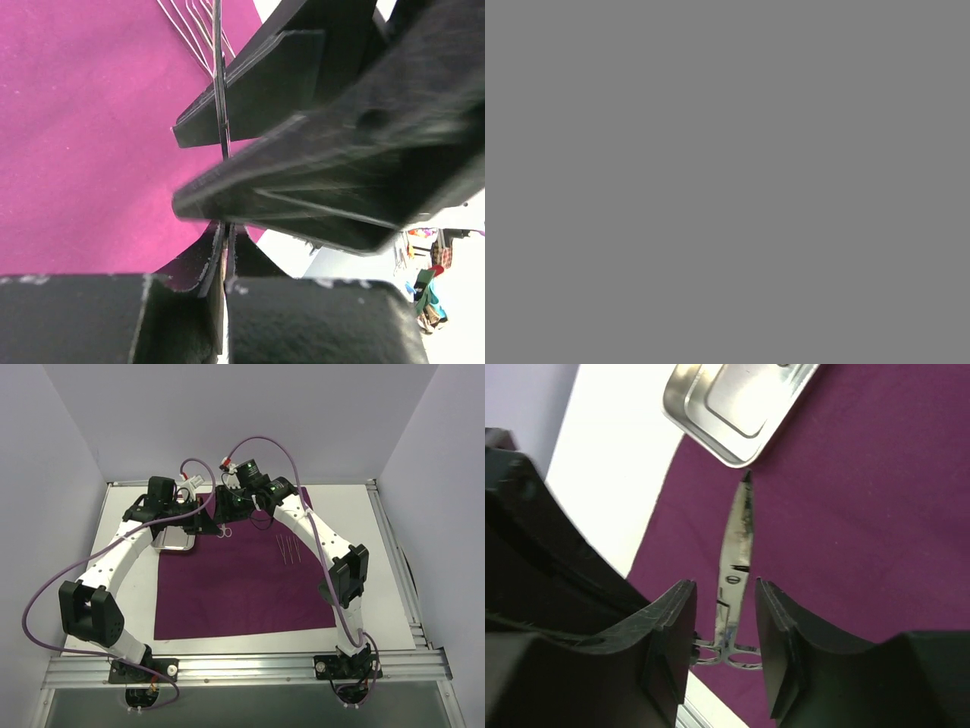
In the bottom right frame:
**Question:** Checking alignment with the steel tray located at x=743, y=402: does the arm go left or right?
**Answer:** right

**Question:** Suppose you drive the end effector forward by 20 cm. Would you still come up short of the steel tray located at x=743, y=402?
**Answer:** yes

